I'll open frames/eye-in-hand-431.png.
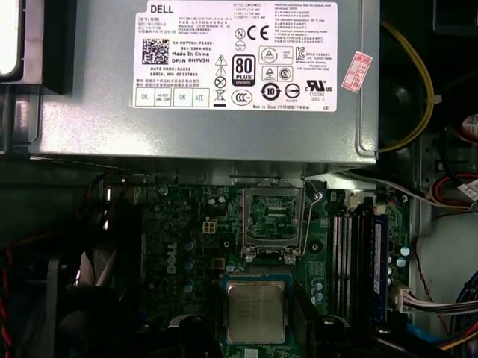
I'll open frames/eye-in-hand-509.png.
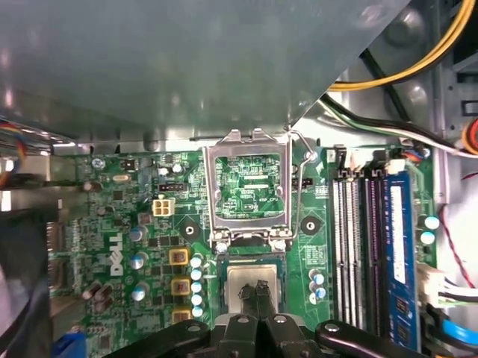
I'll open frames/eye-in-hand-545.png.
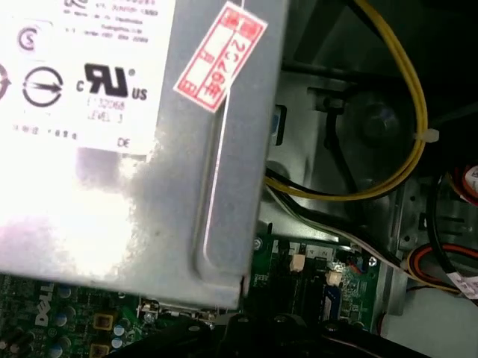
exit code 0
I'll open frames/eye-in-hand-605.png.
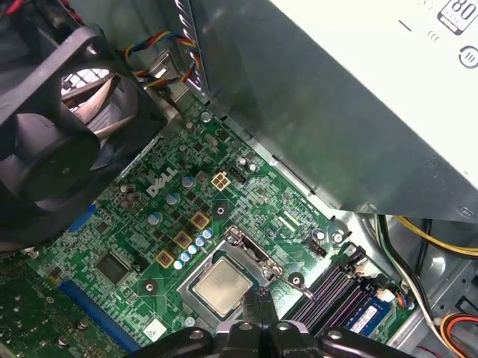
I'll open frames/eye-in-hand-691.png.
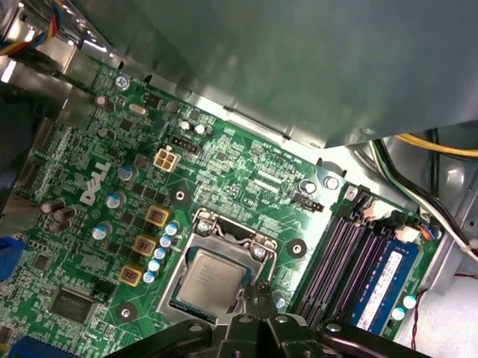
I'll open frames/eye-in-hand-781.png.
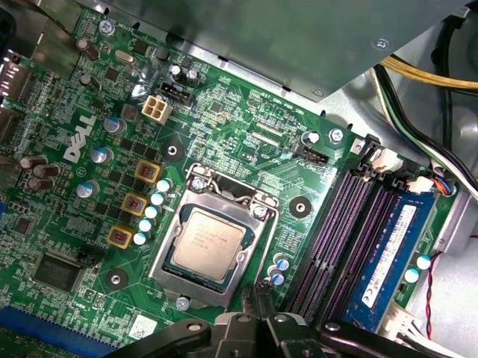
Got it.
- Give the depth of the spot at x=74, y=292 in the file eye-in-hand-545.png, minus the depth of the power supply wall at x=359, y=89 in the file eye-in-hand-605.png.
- 9.8 cm
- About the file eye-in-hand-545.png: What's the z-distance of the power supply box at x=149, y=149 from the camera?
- 4.2 cm
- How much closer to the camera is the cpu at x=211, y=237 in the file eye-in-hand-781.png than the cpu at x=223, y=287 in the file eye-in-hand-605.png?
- 5.5 cm
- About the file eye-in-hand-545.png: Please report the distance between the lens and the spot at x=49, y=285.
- 18.2 cm
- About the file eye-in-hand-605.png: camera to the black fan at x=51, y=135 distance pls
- 10.6 cm
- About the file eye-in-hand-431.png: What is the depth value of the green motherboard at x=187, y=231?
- 25.4 cm
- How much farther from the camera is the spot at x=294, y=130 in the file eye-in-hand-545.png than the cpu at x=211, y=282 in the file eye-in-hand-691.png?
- 2.9 cm
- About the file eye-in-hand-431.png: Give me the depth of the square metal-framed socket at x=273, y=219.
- 25.3 cm
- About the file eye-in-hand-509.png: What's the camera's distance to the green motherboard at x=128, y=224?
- 18.4 cm
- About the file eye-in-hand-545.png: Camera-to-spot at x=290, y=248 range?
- 18.3 cm
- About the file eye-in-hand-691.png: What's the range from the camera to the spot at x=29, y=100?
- 10.3 cm
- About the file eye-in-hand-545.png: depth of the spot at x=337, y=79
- 19.7 cm
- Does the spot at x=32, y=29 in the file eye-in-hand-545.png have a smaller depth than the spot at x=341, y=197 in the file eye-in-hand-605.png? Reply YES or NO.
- YES
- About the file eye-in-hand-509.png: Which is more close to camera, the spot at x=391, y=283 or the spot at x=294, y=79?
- the spot at x=294, y=79
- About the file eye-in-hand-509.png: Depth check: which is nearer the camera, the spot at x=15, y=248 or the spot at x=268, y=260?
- the spot at x=15, y=248
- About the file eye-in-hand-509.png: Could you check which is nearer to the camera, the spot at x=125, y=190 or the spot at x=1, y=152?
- the spot at x=1, y=152
